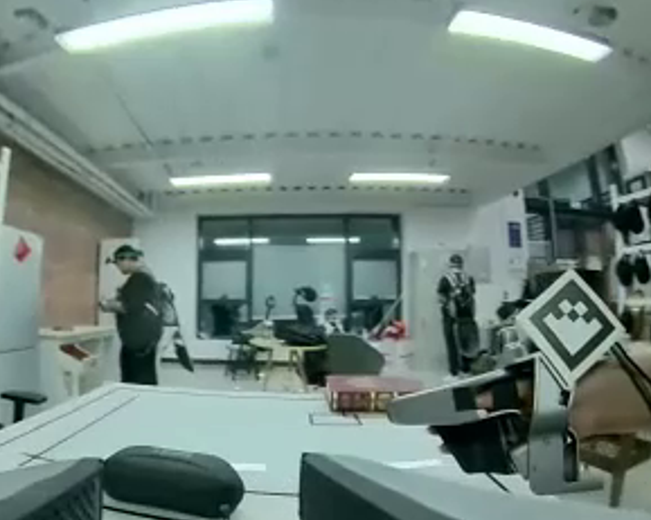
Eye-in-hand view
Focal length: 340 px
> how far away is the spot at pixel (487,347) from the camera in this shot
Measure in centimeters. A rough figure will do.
approx. 511 cm
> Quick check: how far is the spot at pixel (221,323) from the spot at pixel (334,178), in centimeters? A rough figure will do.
approx. 251 cm
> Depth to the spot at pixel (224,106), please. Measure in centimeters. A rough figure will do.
approx. 312 cm
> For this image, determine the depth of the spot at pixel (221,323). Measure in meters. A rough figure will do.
approx. 4.30 m
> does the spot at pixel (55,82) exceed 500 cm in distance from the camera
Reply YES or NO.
NO
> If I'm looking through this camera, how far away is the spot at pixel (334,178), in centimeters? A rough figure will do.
approx. 482 cm
